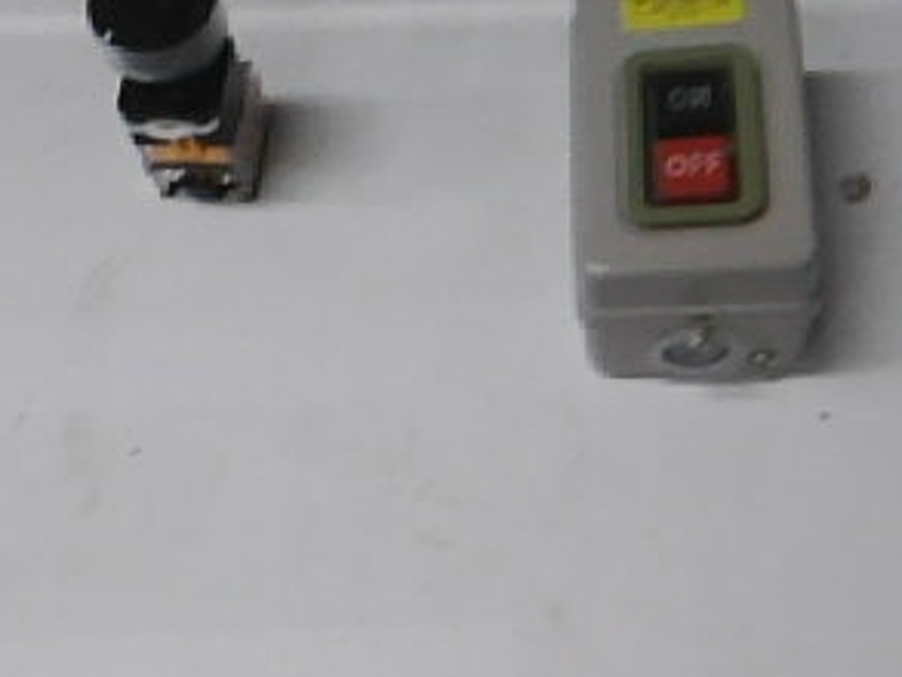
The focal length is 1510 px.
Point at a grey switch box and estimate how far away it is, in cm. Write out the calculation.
Position in the image: (691, 133)
Edges: (572, 181), (812, 164)
Apparent size = sqrt((812 - 572)^2 + (181 - 164)^2) = 241 px
Real size ≈ 5.7 cm
Depth = focal length * real size / apparent size = 1510 * 5.7 / 241 = 35.7 cm
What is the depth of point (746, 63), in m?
0.376
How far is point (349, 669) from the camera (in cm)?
37.4
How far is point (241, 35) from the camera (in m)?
0.469
